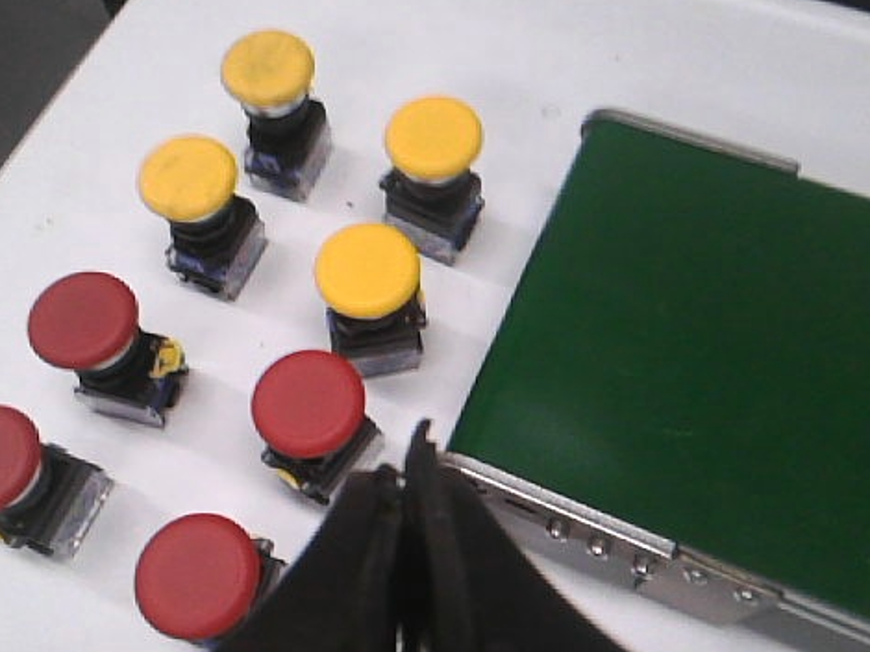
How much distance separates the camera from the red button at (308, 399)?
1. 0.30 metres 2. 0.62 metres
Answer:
1
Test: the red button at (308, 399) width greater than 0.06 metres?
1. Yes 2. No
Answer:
2
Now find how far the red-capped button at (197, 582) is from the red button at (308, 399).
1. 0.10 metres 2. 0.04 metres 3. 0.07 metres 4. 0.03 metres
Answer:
3
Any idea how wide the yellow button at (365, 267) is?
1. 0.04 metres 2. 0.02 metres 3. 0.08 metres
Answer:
1
